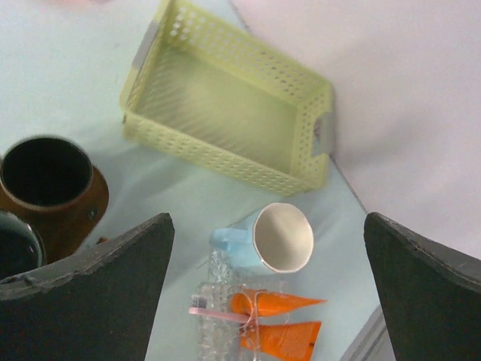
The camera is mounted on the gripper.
Prompt: does the light blue mug at <270, 241> fall within 0.4 m of gripper tips
Response: yes

